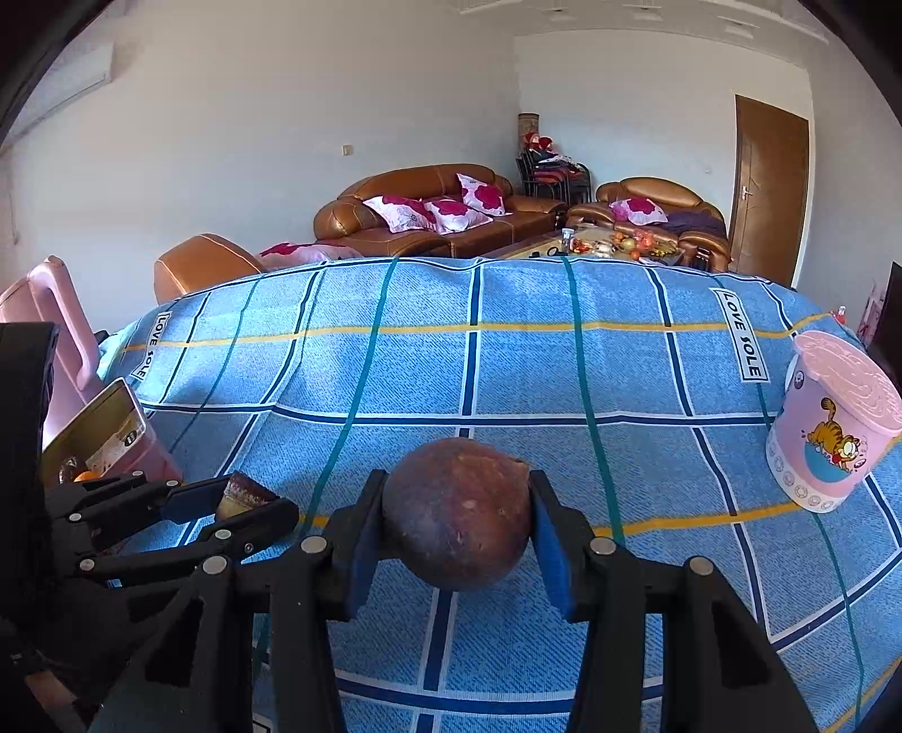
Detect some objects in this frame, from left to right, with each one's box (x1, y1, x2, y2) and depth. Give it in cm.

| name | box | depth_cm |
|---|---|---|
| brown leather sofa | [154, 233, 266, 304] | 87.5 |
| pink floral pillow | [257, 242, 363, 271] | 121.8 |
| brown leather sofa | [313, 164, 566, 258] | 200.3 |
| pink floral pillow | [363, 195, 437, 233] | 195.1 |
| pink floral pillow | [424, 198, 492, 235] | 215.8 |
| pink floral pillow | [457, 174, 506, 217] | 255.6 |
| coffee table | [484, 225, 682, 264] | 161.6 |
| brown leather sofa | [567, 177, 731, 272] | 247.1 |
| pink floral pillow | [609, 197, 668, 226] | 242.8 |

